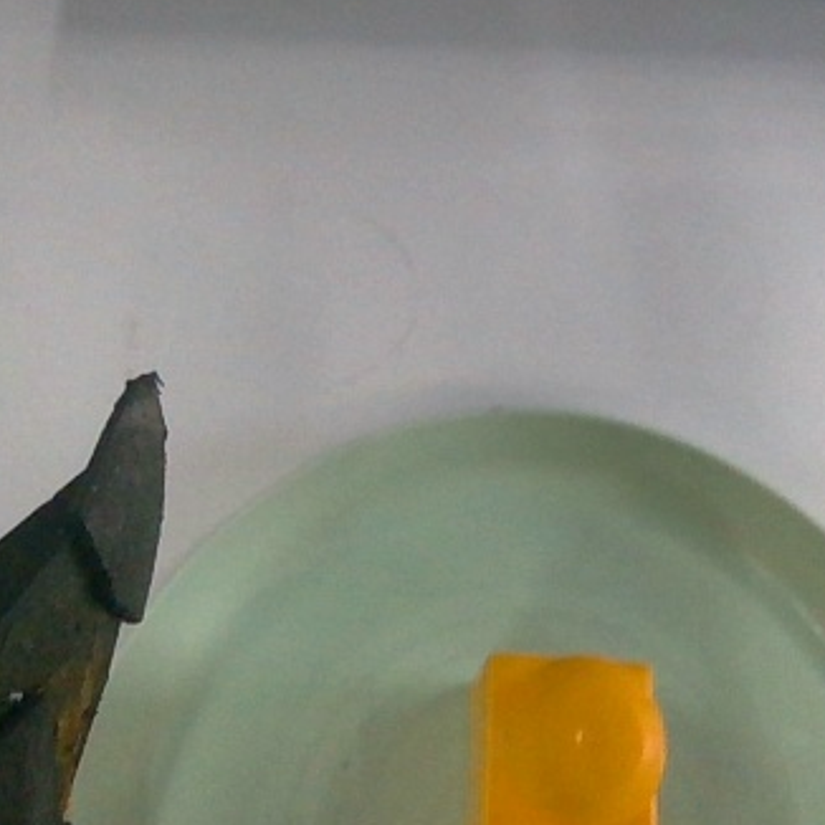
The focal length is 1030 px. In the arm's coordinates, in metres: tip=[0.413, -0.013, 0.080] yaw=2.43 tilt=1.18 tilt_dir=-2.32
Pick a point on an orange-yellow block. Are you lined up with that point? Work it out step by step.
Orange-yellow block: at (568, 725)
Spot straight below the gripper: (506, 712)
Offset right in the picture ≈ 0.010 m
Offset up in the picture ≈ -0.002 m
Picture right, in the arm's axes = (cos(yaw), sin(yaw)) = (cos(2.43), sin(2.43)) = (-0.757, 0.653)
Picture up, in the arm's axes = (-sin(yaw), cos(yaw)) = (-0.653, -0.757)
Move = offset right · picture right + offset up · picture up = 0.010 · (-0.757, 0.653) + (-0.002) · (-0.653, -0.757) = (-0.006, 0.008) m
Goal = tip + move = (0.413, -0.013) + (-0.006, 0.008) = (0.407, -0.005) m
Distance to move = √((-0.006)² + 0.008²) = 0.010 m
Lined up (within 0.02 m)? 0.010 < 0.02, so yes
